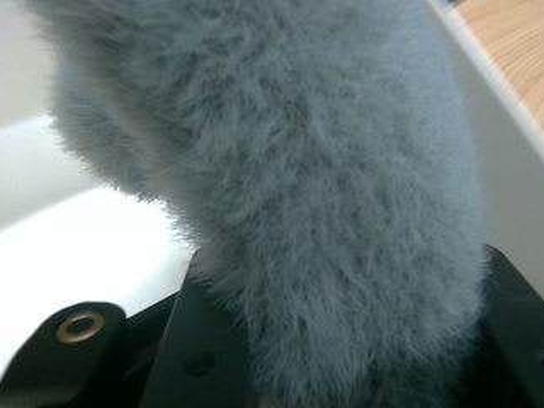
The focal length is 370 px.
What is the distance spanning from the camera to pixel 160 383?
52mm

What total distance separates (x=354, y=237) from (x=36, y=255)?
229 millimetres

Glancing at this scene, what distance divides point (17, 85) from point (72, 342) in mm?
193

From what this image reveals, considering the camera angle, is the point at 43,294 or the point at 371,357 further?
the point at 43,294

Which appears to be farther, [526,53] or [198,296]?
[526,53]

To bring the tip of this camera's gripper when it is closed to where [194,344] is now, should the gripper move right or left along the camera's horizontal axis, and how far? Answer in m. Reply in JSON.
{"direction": "left", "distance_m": 0.031}

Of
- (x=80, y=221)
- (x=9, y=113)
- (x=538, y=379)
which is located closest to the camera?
(x=538, y=379)

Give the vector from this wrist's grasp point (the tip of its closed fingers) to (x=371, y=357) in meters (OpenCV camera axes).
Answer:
(-0.003, 0.023, -0.052)

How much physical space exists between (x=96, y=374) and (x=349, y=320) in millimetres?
39

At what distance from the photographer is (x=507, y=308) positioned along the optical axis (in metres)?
0.060

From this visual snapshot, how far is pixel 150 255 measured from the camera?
9.33 inches

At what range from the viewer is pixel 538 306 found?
0.061 m

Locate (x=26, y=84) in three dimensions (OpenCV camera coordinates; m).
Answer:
(-0.129, -0.063, 0.205)

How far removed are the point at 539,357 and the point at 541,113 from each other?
31.6cm

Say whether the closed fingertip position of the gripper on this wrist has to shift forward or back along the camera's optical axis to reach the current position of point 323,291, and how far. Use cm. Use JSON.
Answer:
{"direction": "back", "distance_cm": 5.2}

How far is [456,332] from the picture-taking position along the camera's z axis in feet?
0.189

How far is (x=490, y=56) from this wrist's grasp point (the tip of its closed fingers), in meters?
0.280

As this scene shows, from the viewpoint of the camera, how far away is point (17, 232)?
0.228 m

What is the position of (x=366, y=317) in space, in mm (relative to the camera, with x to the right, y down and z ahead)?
(15, 18, 58)

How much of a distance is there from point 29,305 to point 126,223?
0.222 ft

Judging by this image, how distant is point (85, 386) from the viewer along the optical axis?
0.054m

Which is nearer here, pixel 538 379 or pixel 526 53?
pixel 538 379

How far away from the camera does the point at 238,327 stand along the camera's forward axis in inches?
2.42

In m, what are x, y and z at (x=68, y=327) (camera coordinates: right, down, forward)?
(-0.035, 0.021, 0.066)

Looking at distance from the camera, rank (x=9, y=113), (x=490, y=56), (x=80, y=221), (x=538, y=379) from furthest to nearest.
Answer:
(x=490, y=56)
(x=80, y=221)
(x=9, y=113)
(x=538, y=379)

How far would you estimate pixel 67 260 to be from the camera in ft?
0.753

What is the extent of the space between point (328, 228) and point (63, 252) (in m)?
0.220
